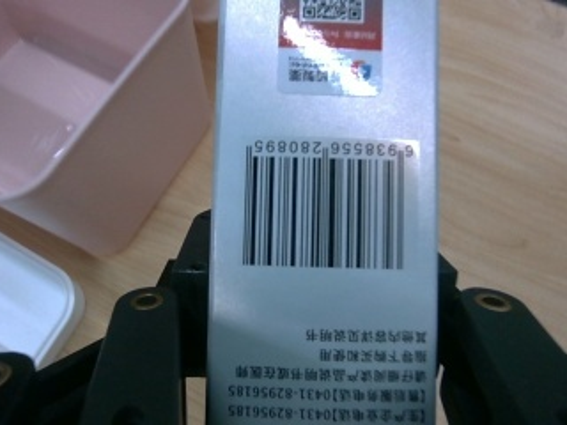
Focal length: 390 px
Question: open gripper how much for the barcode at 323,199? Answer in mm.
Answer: Around 28 mm, I'd say.

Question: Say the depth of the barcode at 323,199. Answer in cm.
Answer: Its depth is about 6.9 cm.

